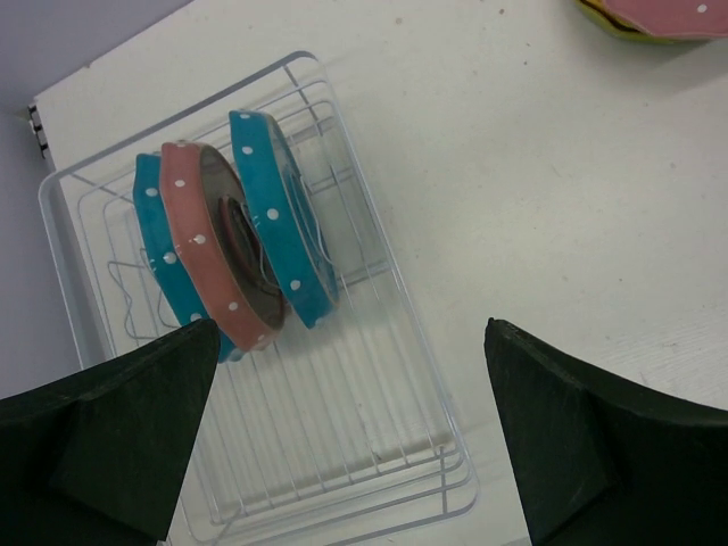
left/right shift for the dish rack at (330, 444): Left: 3.2 centimeters
the blue plate at (279, 205) lateral side relative to the gripper: Left
fingertip-to-pink plate at (696, 19) lateral offset: Right: 28.7 centimeters
depth reading for the dish rack at (330, 444): 45.6 centimeters
